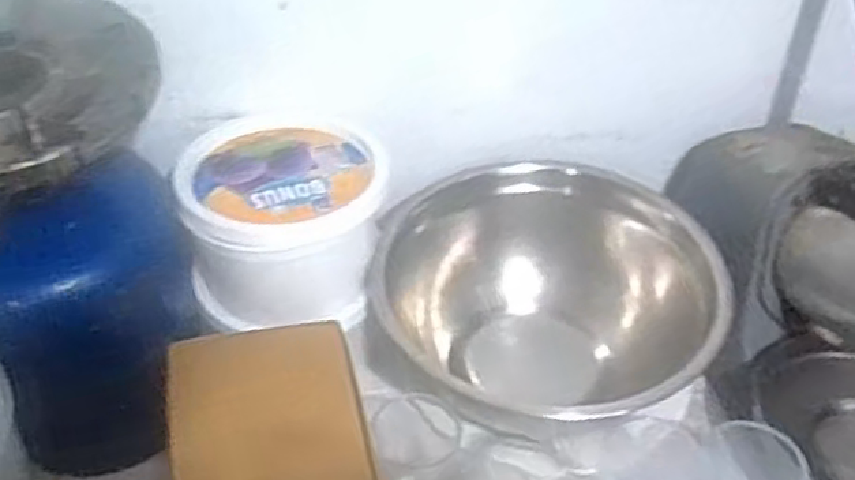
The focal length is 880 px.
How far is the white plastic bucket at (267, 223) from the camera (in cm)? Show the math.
Edge pixels: (171, 186), (388, 186)
Real size ≈ 18.7 cm
Apparent size = 388 - 171 = 217 px
Distance from the camera = focal length * real size / apparent size = 880 * 18.7 / 217 = 75.8 cm
